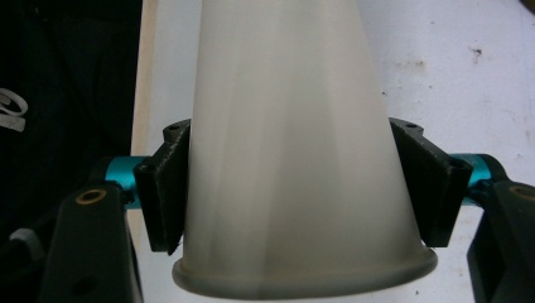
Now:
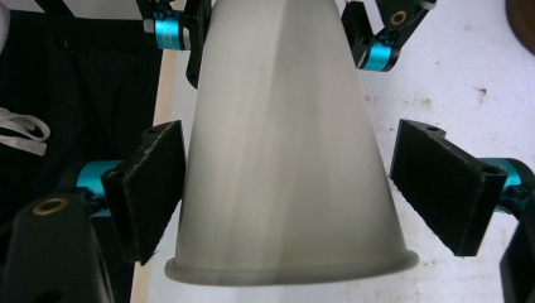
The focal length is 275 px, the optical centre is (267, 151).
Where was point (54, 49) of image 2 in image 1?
[24, 16]
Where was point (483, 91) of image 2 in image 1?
[478, 52]
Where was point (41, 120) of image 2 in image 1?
[16, 94]
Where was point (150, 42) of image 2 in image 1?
moved
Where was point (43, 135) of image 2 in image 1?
[20, 110]
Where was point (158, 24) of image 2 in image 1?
moved
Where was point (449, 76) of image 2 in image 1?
[444, 36]
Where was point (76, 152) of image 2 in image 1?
[58, 127]
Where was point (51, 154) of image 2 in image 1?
[30, 130]
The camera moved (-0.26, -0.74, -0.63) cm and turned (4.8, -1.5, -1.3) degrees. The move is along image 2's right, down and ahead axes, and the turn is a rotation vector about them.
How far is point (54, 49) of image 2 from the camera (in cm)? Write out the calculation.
Same point in image 1: (24, 16)
Lens distortion: small
With the camera's turn undone = (24, 16) rotated by (-4.8, 1.5, 1.3) degrees = (48, 41)
Parallax in y = 41 − 49 = -8 px, too small to triangulate
Estimated depth ≈ 34.7 cm
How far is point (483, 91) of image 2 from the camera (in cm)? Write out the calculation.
Same point in image 1: (478, 52)
Lens distortion: small
With the camera's turn undone = (478, 52) rotated by (-4.8, 1.5, 1.3) degrees = (486, 80)
Parallax in y = 80 − 91 = -11 px
Pixels from centre = 80 − 151 = -71 px
Depth = (focal length × move down − pixels from centre × move ahead) ÷ parallax = (275 × (-0.74) − (-71) × (-0.63)) ÷ (-11) = (-203.5 − 44.73) ÷ (-11) = -248.23 ÷ (-11) = 22.6 cm
